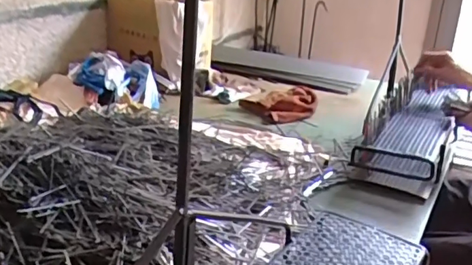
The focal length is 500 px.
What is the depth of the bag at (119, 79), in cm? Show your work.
Edges: (67, 76), (155, 82)
Physical size ≈ 24.0 cm
Size in the image = sqrt((155 - 67)^2 + (82 - 76)^2) = 88 px
Depth = focal length * physical size / size in the image = 500 * 24.0 / 88 = 136.4 cm
